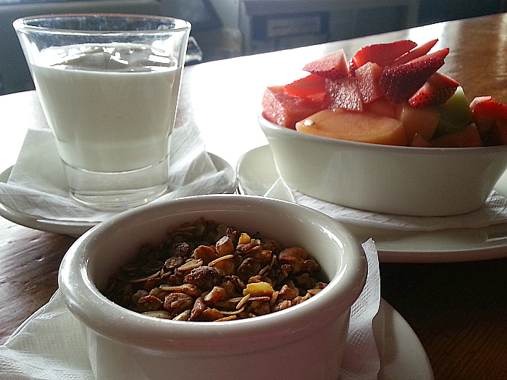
The estimated depth of the rim of bowl at column 197, row 331 from the camera is 240 millimetres.
The camera's distance to the glass of milk at column 109, row 99 comes out to 387 millimetres.
From the viewpoint of this photo, the white ceramic dish at column 221, row 338 is 240 millimetres away.
